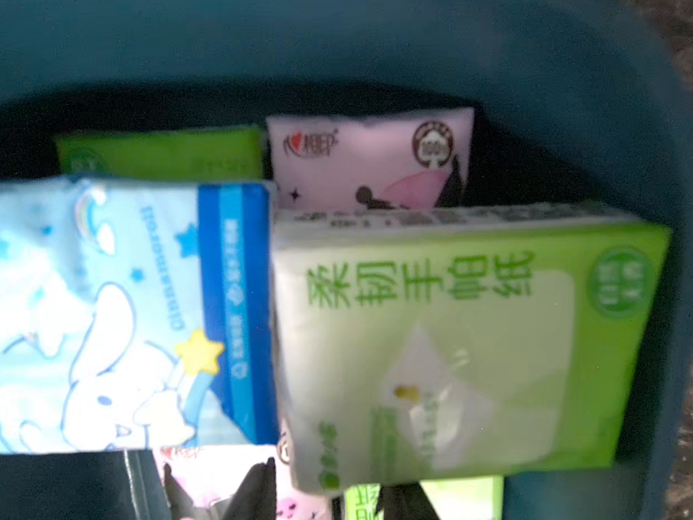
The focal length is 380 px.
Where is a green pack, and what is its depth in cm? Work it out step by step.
Position in the image: (196, 155)
Edges: (59, 161), (262, 152)
Size in pixels = √((262 - 59)² + (161 - 152)²) = 203 px
Real size ≈ 4.8 cm
Distance from the camera = focal length · real size / size in pixels = 380 · 4.8 / 203 = 9.0 cm
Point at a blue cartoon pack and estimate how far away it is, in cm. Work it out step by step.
Position in the image: (72, 301)
Edges: (56, 178), (67, 451)
Size in pixels = √((67 - 56)² + (451 - 178)²) = 273 px
Real size ≈ 5.1 cm
Distance from the camera = focal length · real size / size in pixels = 380 · 5.1 / 273 = 7.1 cm
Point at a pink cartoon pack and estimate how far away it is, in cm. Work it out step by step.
Position in the image: (392, 160)
Edges: (273, 165), (469, 157)
Size in pixels = √((469 - 273)² + (165 - 157)²) = 196 px
Real size ≈ 4.8 cm
Distance from the camera = focal length · real size / size in pixels = 380 · 4.8 / 196 = 9.3 cm
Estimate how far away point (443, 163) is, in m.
0.093
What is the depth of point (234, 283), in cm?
6.9
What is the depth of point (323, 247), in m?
0.064
